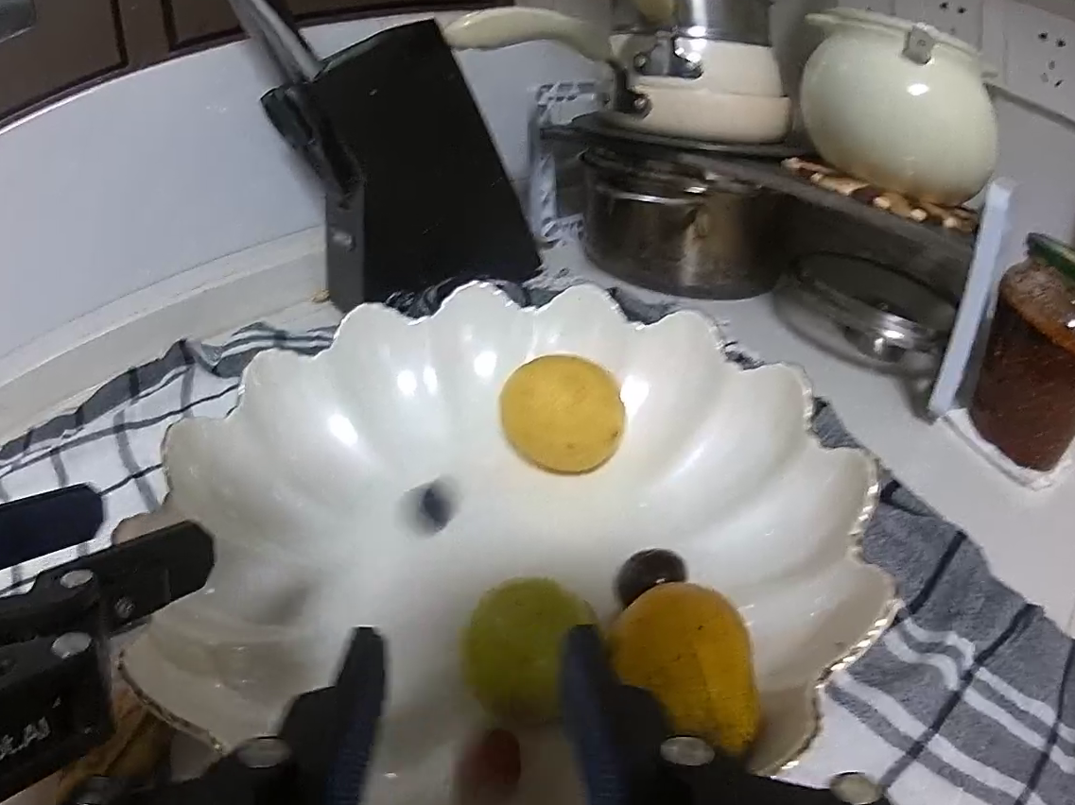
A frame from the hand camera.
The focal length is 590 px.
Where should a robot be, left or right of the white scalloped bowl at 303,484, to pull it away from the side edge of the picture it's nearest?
Right.
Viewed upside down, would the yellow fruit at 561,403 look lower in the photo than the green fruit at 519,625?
Yes.
